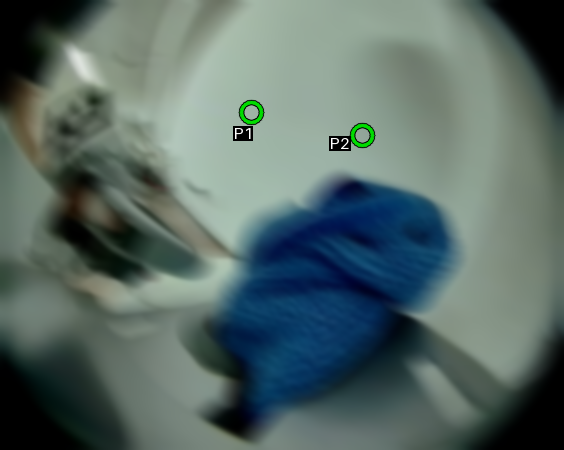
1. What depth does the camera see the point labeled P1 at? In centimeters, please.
The distance from the camera to the point labeled P1 is 33.3 cm.
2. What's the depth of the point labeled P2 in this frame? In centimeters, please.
The point labeled P2 lies at roughly 19.4 cm from the camera.
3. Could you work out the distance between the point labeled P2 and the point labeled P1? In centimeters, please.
A straight line from the point labeled P2 to the point labeled P1 would be 32.9 cm long.
